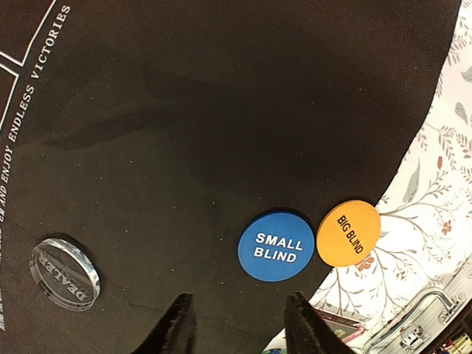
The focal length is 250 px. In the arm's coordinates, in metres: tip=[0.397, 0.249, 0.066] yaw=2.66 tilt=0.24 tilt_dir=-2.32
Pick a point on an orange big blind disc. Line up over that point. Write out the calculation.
Orange big blind disc: pixel (348, 235)
Going straight down, the gripper lands at: (233, 243)
Error right in the picture ≈ 0.074 m
Error up in the picture ≈ 0.000 m
Picture right, in the arm's axes = (cos(yaw), sin(yaw)) = (cos(2.66), sin(2.66)) = (-0.886, 0.463)
Picture up, in the arm's axes = (-sin(yaw), cos(yaw)) = (-0.463, -0.886)
Move = error right × picture right + error up × picture up = 0.074 × (-0.886, 0.463) + 0.000 × (-0.463, -0.886) = (-0.066, 0.034) m
Goal = tip + move = (0.397, 0.249) + (-0.066, 0.034) = (0.331, 0.283) m
Distance to move = √((-0.066)² + 0.034²) = 0.074 m
Already lined up (within 0.02 m)? 0.074 ≥ 0.02, so no
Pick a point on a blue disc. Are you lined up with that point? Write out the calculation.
Blue disc: pixel (276, 248)
Going straight down, the gripper lands at: (233, 243)
Error right in the picture ≈ 0.026 m
Error up in the picture ≈ -0.004 m
Picture right, in the arm's axes = (cos(yaw), sin(yaw)) = (cos(2.66), sin(2.66)) = (-0.886, 0.463)
Picture up, in the arm's axes = (-sin(yaw), cos(yaw)) = (-0.463, -0.886)
Move = error right × picture right + error up × picture up = 0.026 × (-0.886, 0.463) + (-0.004) × (-0.463, -0.886) = (-0.021, 0.016) m
Goal = tip + move = (0.397, 0.249) + (-0.021, 0.016) = (0.376, 0.265) m
Distance to move = √((-0.021)² + 0.016²) = 0.026 m
Lined up (within 0.02 m)? 0.026 ≥ 0.02, so no
